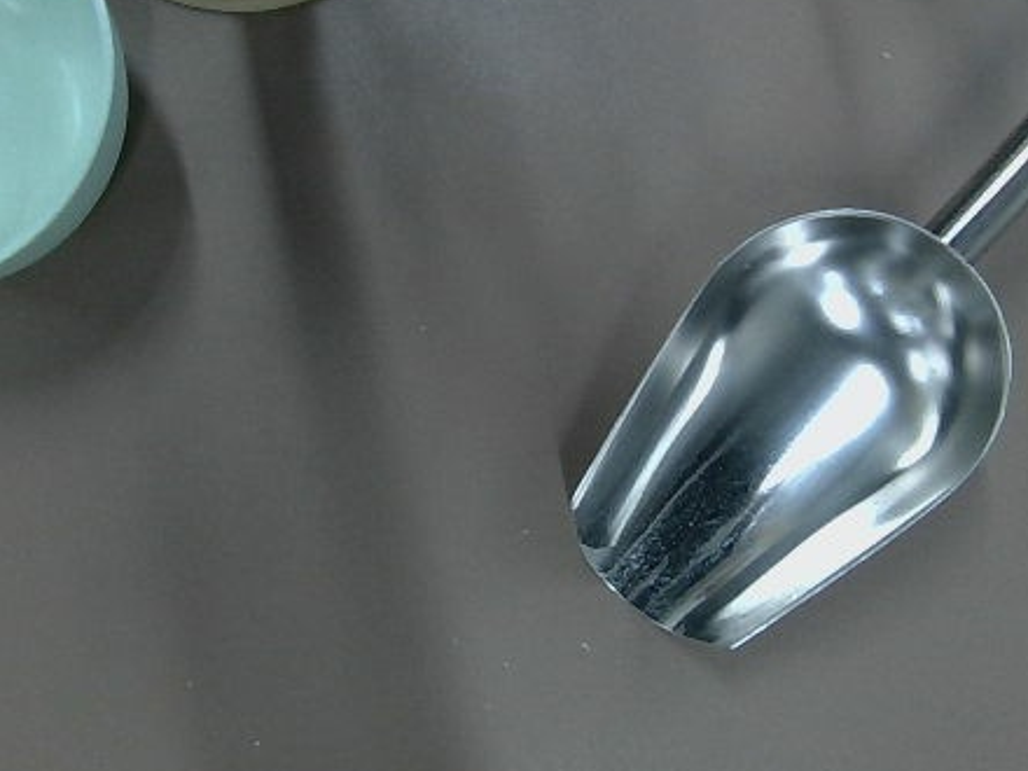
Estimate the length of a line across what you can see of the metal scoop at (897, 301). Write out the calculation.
True size ≈ 8.2 cm
Edge pixels: (829, 211), (996, 430)
Apparent size = √((996 - 829)² + (430 - 211)²) = 275 px
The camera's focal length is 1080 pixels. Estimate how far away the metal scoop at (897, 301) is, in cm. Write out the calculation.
Distance from the camera = focal length · true size / apparent size = 1080 · 8.2 / 275 = 32.2 cm
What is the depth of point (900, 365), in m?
0.331
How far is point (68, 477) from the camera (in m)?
0.371
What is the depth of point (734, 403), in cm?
33.8
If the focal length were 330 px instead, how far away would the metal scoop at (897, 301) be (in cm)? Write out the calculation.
Distance from the camera = focal length · true size / apparent size = 330 · 8.2 / 275 = 9.8 cm
